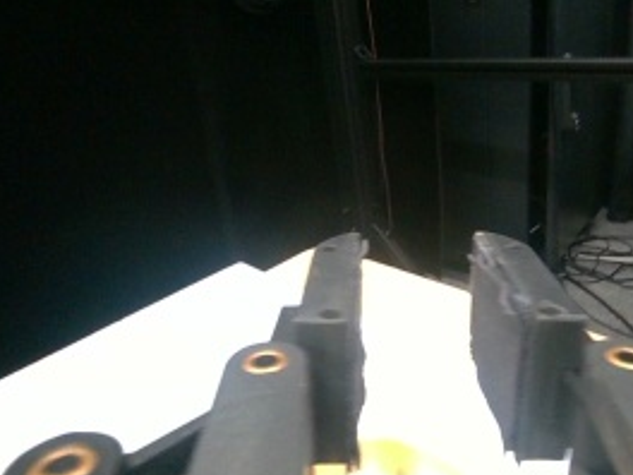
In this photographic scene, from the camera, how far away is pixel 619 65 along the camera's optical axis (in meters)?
0.851

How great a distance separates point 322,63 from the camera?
1300mm

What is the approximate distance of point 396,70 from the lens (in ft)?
3.940

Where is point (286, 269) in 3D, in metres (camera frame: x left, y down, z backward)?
(0.029, 0.034, -0.547)

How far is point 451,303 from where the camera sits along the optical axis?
17.32 inches

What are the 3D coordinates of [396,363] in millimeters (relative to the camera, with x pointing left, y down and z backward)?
(-56, 87, -354)

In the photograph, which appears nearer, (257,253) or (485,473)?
(485,473)

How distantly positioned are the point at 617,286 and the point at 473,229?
0.505 m

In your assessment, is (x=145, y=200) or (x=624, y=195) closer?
(x=145, y=200)

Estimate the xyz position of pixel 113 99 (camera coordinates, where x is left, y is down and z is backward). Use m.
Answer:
(0.394, -0.271, -1.075)

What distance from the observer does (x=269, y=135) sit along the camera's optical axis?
132.8cm

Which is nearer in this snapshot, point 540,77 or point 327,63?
point 540,77

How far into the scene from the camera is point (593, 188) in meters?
1.733

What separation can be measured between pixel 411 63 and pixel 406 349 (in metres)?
0.946

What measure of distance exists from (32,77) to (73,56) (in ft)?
0.269

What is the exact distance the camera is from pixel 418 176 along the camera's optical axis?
1.529m

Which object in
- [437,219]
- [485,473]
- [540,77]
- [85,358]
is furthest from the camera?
[437,219]

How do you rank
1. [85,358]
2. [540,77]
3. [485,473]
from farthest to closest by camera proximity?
[540,77]
[85,358]
[485,473]

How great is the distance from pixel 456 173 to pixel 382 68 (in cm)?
44.5

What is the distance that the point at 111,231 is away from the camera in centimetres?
112.8

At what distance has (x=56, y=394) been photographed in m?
0.389

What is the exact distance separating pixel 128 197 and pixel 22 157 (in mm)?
203

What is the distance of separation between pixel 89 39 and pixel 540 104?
1053 millimetres
